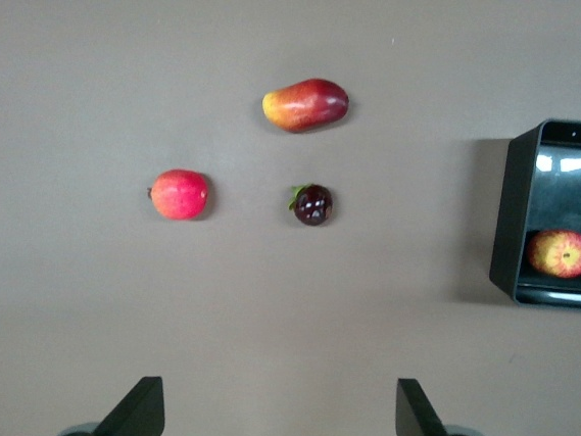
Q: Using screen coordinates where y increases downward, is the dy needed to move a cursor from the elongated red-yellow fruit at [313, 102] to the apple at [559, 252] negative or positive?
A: positive
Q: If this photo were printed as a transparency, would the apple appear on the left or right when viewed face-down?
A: left
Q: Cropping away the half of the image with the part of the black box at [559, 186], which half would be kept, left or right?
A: left
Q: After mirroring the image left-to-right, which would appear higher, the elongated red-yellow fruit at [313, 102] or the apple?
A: the elongated red-yellow fruit
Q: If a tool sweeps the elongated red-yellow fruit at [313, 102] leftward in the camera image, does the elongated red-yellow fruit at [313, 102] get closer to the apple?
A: no
